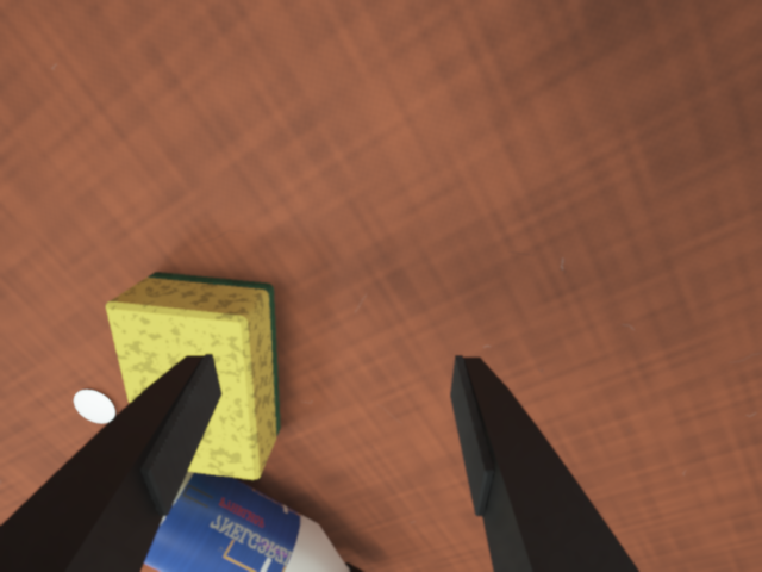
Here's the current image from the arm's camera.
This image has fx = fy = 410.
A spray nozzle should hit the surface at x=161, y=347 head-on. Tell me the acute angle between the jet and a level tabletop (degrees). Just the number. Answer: 90
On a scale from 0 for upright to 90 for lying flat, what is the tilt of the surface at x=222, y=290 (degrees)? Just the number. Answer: 2
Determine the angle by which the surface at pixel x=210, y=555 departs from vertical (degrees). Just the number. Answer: 55
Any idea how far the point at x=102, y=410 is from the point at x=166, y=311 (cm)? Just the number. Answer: 11.2
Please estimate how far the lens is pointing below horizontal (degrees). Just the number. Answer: 65
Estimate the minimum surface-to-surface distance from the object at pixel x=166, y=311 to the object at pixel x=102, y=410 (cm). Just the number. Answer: 3.5
